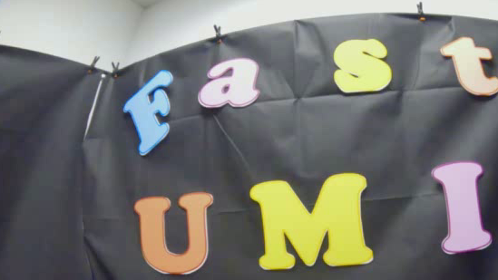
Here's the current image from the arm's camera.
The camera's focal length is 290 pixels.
estimated depth of the spot at pixel (497, 261):
56.0 centimeters
3D dist the spot at pixel (497, 261) to the spot at pixel (263, 32):
130.0 centimeters
the spot at pixel (376, 98) or the spot at pixel (176, 81) farther away:
The spot at pixel (176, 81)
point-to-point distance the spot at pixel (176, 81)–the spot at pixel (422, 219):
110.5 centimeters
depth diff the spot at pixel (237, 174) - the spot at pixel (422, 219):
26.1 centimeters
measured distance the spot at pixel (376, 98) to the spot at pixel (114, 139):
105.7 centimeters
depth at the spot at pixel (114, 139):
119.8 centimeters
